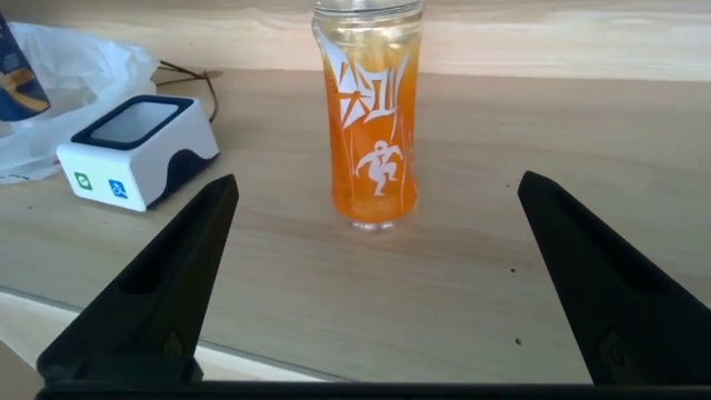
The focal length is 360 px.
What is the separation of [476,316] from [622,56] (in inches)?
17.88

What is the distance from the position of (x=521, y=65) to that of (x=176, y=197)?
472mm

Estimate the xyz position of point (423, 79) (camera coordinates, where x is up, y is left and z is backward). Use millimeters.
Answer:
(175, -100, -517)

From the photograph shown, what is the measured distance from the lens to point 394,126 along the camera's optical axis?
232mm

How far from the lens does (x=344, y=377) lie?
0.197 m

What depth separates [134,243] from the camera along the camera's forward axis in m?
0.290

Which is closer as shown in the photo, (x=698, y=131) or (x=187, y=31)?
(x=698, y=131)

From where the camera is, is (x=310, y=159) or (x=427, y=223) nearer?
(x=427, y=223)

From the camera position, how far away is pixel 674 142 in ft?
1.140

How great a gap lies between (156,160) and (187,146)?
0.117ft

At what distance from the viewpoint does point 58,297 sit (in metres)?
0.254

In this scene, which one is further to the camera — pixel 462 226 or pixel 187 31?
pixel 187 31

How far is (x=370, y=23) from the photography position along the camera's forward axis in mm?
194

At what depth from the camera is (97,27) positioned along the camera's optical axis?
70.6cm

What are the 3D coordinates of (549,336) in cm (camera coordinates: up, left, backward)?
(-7.6, -11.2, -20.6)

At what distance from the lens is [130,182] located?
306 mm

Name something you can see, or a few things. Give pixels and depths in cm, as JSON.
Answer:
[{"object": "orange drink bottle", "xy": [376, 133], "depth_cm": 23.1}]

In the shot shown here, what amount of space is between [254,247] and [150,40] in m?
0.621
